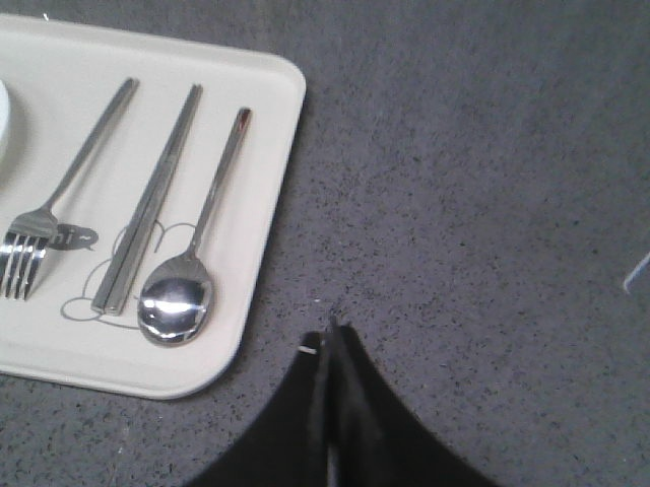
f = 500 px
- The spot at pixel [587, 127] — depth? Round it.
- Around 39 centimeters.
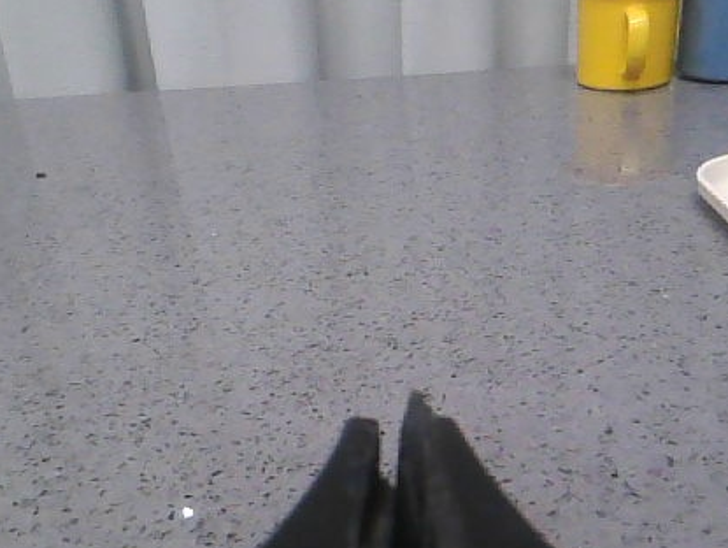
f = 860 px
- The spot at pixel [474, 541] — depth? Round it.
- Around 8 centimeters.
